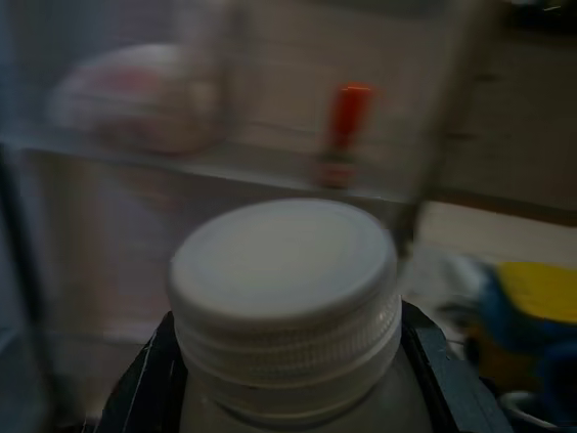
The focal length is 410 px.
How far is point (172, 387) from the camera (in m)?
0.07
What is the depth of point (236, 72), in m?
0.33
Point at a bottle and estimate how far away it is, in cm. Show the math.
Location: (303, 398)
Edge pixels: (184, 355), (398, 343)
Span in the image = sqrt((398 - 184)^2 + (355 - 343)^2) = 214 px
Actual span ≈ 3.6 cm
Distance = focal length * actual span / span in the image = 410 * 3.6 / 214 = 6.9 cm
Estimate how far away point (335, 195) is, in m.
0.34
